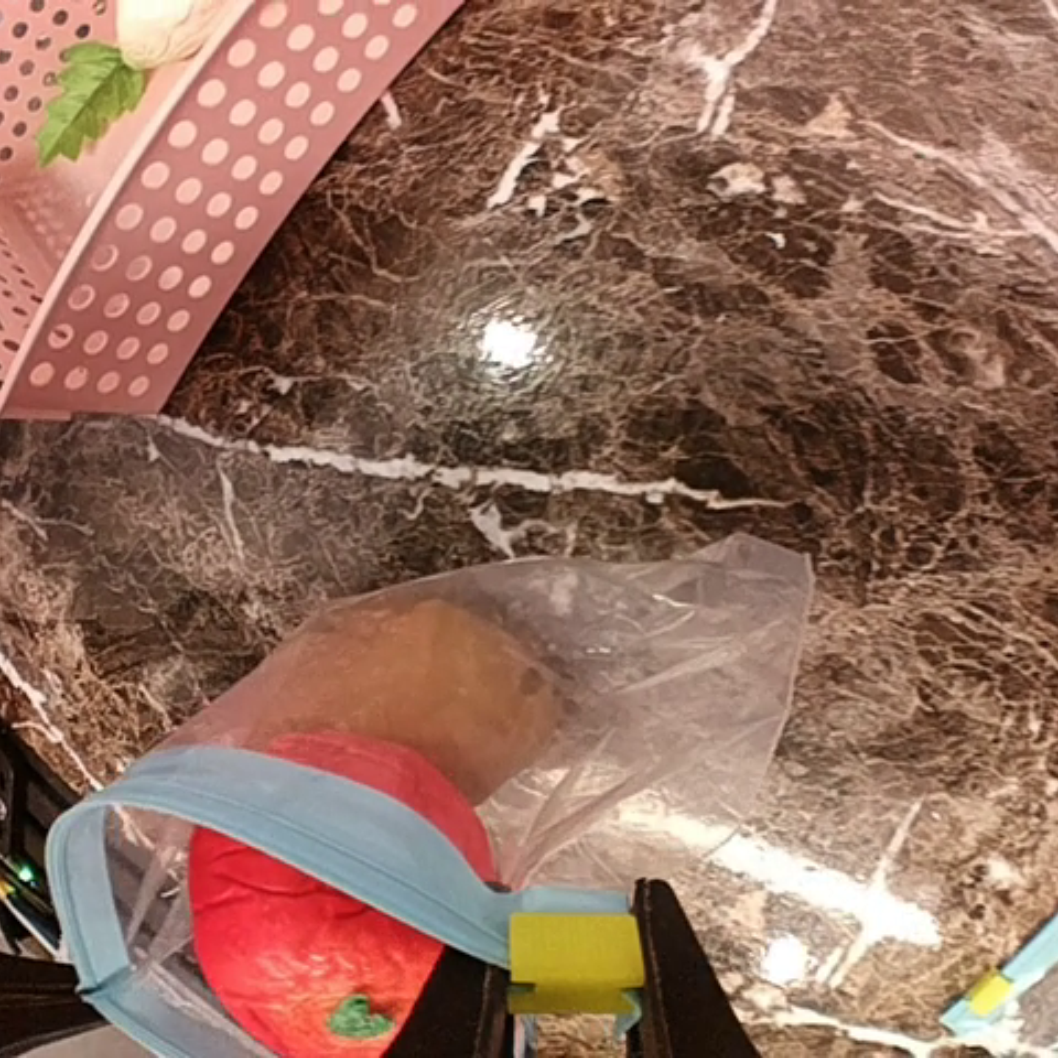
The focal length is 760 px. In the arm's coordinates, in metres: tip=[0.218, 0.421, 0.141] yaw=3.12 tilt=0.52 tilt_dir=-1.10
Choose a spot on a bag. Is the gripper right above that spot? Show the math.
Bag: at (594, 704)
Going straight down, the gripper lands at: (572, 913)
Offset right in the image ≈ -0.028 m, after correcting for the viewing angle (in raw pixels, the point is right of the landing spot)
Offset up in the image ≈ 0.000 m
Image right, in the arm's axes = (cos(yaw), sin(yaw)) = (cos(3.12), sin(3.12)) = (-1.000, 0.022)
Image up, in the arm's axes = (-sin(yaw), cos(yaw)) = (-0.022, -1.000)
Move = offset right × image right + offset up × image up = -0.028 × (-1.000, 0.022) + 0.000 × (-0.022, -1.000) = (0.028, -0.001) m
New position = tip + move = (0.218, 0.421) + (0.028, -0.001) = (0.246, 0.420) m
Distance to move = √(0.028² + (-0.001)²) = 0.028 m
Lined up (within 0.02 m)? 0.028 ≥ 0.02, so no
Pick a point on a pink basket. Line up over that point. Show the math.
Pink basket: at (69, 285)
Going straight down, the gripper lands at: (572, 913)
Offset right in the image ≈ -0.169 m
Offset up in the image ≈ 0.127 m
Image right, in the arm's axes = (cos(yaw), sin(yaw)) = (cos(3.12), sin(3.12)) = (-1.000, 0.022)
Image up, in the arm's axes = (-sin(yaw), cos(yaw)) = (-0.022, -1.000)
Move = offset right × image right + offset up × image up = -0.169 × (-1.000, 0.022) + 0.127 × (-0.022, -1.000) = (0.166, -0.131) m
New position = tip + move = (0.218, 0.421) + (0.166, -0.131) = (0.384, 0.290) m
Distance to move = √(0.166² + (-0.131)²) = 0.211 m
Lined up before the move (within 0.02 m)? 0.211 ≥ 0.02, so no
